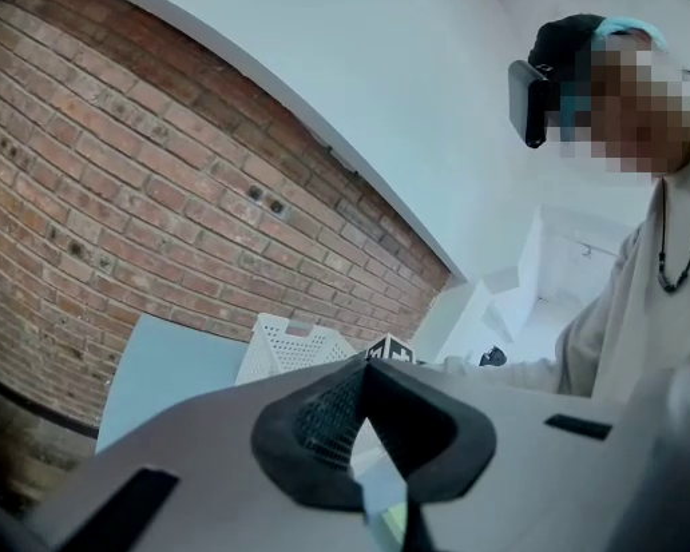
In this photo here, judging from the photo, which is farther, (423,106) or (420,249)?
(420,249)

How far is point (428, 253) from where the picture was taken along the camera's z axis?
0.994 m

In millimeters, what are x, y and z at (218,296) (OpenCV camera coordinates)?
(-377, 63, 559)

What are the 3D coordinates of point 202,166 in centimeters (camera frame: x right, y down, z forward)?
(-36.5, -26.6, 41.5)

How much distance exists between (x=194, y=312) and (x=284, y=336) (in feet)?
0.977

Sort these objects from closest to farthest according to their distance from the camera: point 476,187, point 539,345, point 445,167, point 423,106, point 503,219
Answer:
point 423,106
point 445,167
point 476,187
point 503,219
point 539,345

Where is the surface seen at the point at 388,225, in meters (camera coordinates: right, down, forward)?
(0.175, -0.207, 0.785)

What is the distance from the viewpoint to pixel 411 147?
21.10 inches

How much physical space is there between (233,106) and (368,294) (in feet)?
2.652

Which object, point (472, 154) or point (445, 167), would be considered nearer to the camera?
point (445, 167)

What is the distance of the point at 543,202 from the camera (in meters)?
0.925

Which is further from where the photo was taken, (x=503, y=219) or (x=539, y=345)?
(x=539, y=345)

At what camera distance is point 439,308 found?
3.885ft

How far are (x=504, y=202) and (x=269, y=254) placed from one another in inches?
55.63

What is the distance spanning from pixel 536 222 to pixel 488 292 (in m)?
0.581

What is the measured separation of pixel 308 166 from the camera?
54.6 cm

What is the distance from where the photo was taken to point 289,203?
1.854ft

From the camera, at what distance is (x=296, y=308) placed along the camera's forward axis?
2.336 feet

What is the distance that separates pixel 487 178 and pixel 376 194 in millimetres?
678

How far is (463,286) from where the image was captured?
1118mm

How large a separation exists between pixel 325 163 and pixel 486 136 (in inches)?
33.07

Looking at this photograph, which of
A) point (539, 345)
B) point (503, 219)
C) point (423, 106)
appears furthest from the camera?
point (539, 345)

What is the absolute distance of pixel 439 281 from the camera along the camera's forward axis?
116.1 centimetres
